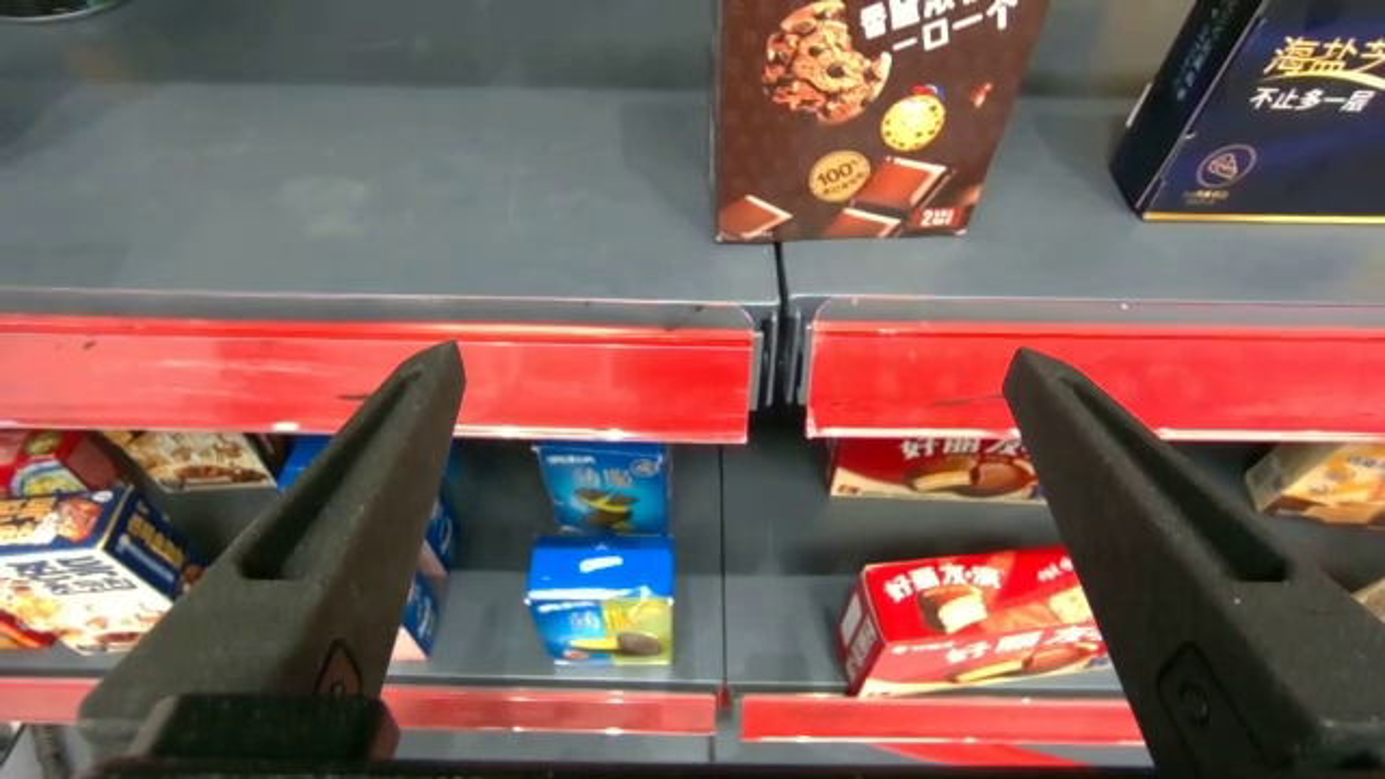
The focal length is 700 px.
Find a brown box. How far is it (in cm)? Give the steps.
Position in the image: (868, 85)
Edges: (717, 121), (1005, 121)
Apparent size = 1005 - 717 = 288 px
Real size ≈ 9.6 cm
Depth = focal length × real size / apparent size = 700 × 9.6 / 288 = 23.3 cm
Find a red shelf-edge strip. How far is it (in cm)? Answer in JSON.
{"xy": [102, 371], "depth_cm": 24.5}
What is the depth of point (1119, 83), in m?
0.329
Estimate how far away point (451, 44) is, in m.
0.348
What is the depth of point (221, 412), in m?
0.253
